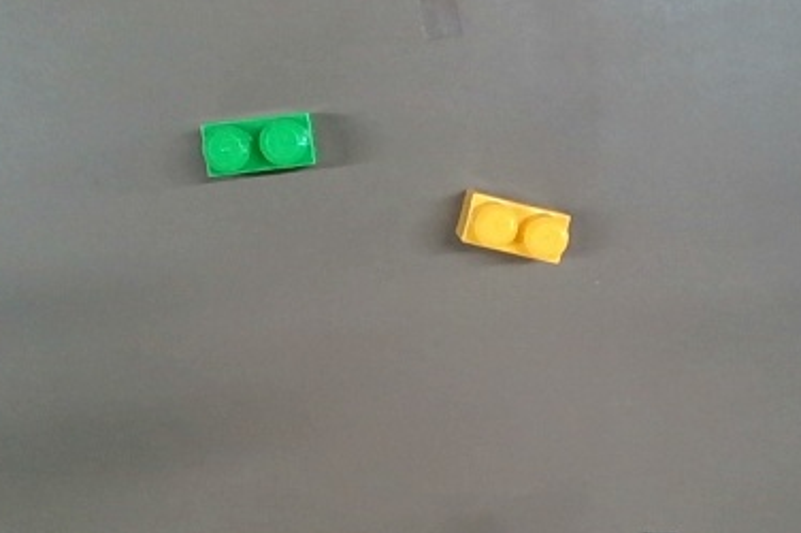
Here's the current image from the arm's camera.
(1) how long is the green two-stud brick
Solution: It comes to about 6.2 centimeters.
(2) What's the actual width across the green two-stud brick?
Solution: It measures about 3.1 centimeters.
